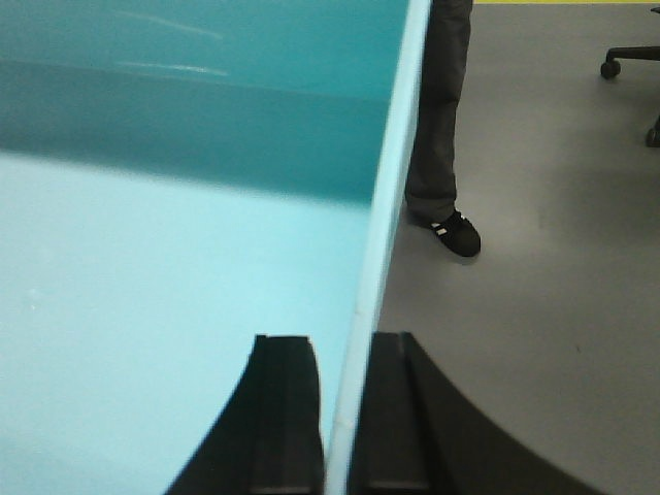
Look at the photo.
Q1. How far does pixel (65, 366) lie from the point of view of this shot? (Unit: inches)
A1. About 8.0 inches.

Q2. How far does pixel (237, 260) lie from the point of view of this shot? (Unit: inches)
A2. About 8.0 inches.

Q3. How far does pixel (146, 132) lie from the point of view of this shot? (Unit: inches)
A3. About 8.7 inches.

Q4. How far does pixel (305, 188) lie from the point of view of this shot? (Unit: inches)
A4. About 8.3 inches.

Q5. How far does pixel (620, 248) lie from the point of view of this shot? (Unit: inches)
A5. About 53.2 inches.

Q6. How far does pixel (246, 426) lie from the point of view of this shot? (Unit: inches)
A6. About 3.2 inches.

